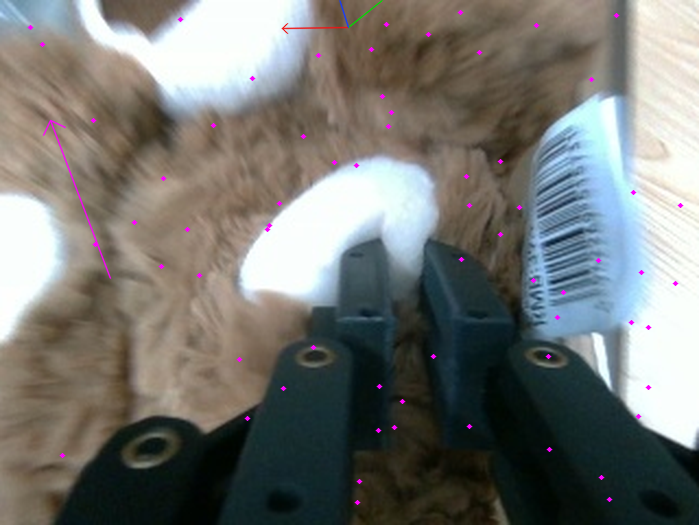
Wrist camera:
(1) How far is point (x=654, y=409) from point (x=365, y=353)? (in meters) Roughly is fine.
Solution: 0.17
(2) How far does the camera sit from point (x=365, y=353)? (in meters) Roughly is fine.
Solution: 0.08
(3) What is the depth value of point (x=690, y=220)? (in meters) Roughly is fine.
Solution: 0.21
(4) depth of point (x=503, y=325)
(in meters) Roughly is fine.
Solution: 0.08
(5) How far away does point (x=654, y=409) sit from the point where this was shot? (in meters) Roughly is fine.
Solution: 0.19
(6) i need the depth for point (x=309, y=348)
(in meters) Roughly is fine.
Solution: 0.07
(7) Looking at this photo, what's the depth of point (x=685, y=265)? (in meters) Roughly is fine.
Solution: 0.21
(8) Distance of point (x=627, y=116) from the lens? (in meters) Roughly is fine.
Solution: 0.22
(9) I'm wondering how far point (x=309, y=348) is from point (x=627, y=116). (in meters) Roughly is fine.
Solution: 0.22
